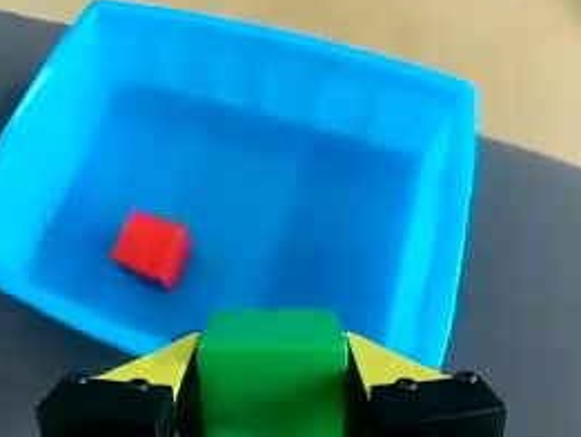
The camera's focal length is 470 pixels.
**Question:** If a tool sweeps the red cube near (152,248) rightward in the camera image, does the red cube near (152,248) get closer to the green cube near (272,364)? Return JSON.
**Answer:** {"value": "yes"}

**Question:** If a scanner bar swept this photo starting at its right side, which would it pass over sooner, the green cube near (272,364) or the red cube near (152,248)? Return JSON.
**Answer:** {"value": "the green cube"}

